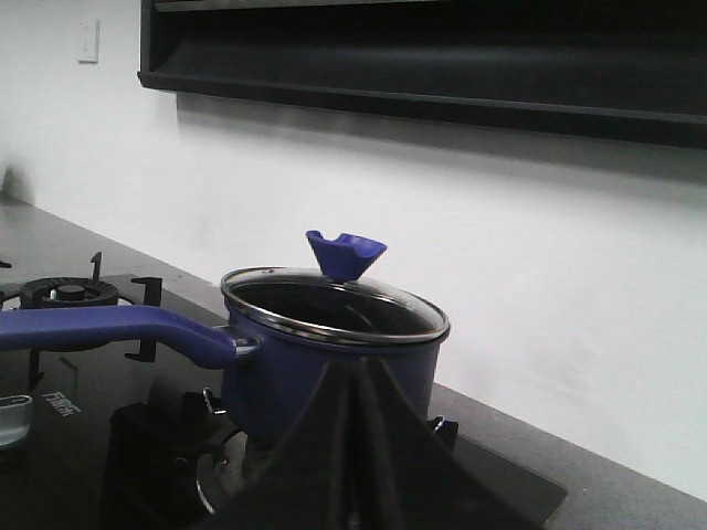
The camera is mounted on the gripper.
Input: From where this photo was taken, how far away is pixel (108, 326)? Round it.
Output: Approximately 28 centimetres.
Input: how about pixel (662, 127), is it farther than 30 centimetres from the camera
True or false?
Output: True.
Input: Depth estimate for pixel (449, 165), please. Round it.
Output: It's 65 centimetres away.
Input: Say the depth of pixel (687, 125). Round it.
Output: 45 centimetres from the camera.
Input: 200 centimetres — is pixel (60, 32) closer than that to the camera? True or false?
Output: True.
